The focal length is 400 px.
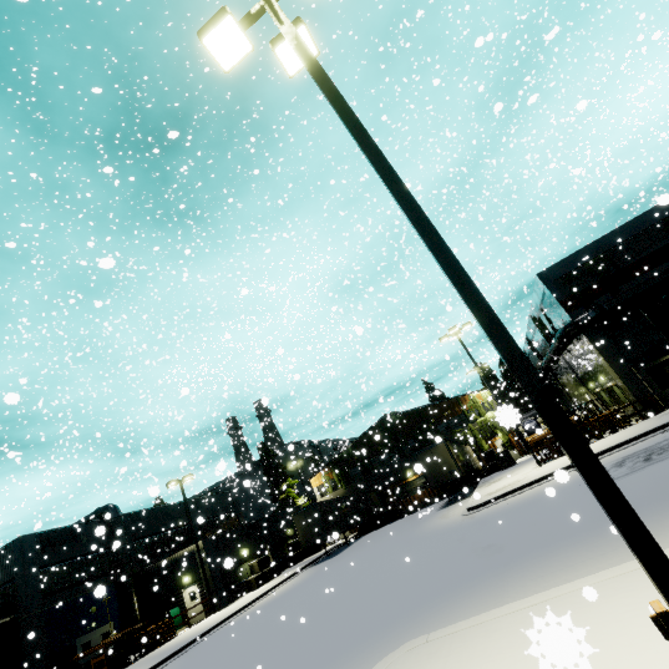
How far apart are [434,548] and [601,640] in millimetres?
12946

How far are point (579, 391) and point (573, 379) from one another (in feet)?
5.77

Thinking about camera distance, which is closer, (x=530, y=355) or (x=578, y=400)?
(x=578, y=400)

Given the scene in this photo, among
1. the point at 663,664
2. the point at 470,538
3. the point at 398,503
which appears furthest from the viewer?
the point at 398,503

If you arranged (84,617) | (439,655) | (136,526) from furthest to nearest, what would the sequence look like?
1. (136,526)
2. (84,617)
3. (439,655)

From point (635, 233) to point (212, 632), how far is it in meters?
35.4

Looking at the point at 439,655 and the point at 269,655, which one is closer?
the point at 439,655

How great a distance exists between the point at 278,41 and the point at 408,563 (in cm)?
1766

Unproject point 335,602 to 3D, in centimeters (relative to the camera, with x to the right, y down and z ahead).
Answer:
(2, 1032, 1549)

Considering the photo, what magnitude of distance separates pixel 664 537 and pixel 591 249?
24488 mm

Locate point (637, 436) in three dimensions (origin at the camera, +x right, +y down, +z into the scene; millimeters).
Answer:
(14252, 4827, 19523)

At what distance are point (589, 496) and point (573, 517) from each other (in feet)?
16.3

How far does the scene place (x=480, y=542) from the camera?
1425 cm

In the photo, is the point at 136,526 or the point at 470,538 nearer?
the point at 470,538

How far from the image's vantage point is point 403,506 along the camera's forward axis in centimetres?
4546

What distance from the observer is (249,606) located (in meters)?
25.7

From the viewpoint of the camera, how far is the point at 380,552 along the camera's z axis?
22829mm

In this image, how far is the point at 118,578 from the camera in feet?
105

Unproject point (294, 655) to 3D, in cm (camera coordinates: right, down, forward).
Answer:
(-113, 896, 1117)

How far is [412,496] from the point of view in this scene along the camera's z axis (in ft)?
149

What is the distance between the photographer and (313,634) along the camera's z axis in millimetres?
12433

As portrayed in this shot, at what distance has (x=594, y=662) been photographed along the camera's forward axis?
470 centimetres

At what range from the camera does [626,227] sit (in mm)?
27057
